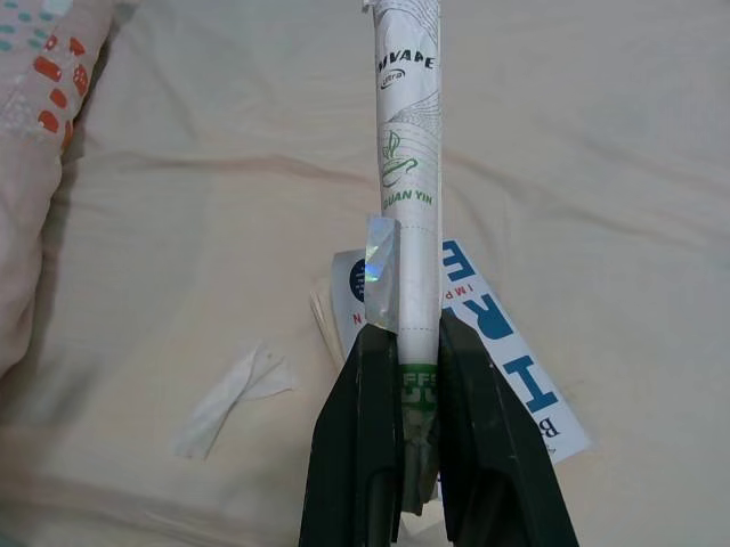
Estimate the distance between the camera and the spot at (x=210, y=375). Give it in centimeters.
Answer: roughly 37.8 cm
Between the book @ (x=508, y=360) and the white printed tube @ (x=410, y=148), which is at greater depth?
Answer: the book
Which is farther out, the spot at (x=154, y=80) or the spot at (x=613, y=176)?
Answer: the spot at (x=154, y=80)
What is the depth value of the spot at (x=611, y=164) (centimeters)?
Answer: roughly 47.6 cm
